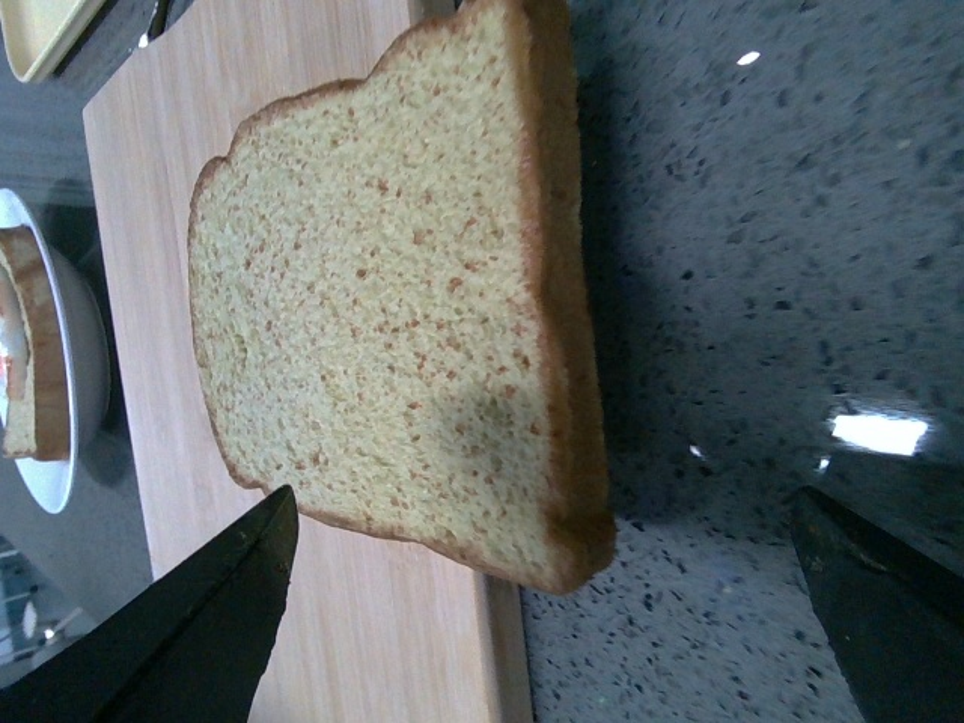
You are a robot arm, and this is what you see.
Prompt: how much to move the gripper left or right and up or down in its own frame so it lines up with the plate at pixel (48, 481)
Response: left: 29.5 centimetres, down: 19.1 centimetres

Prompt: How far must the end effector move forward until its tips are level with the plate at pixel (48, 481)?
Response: 22.6 centimetres

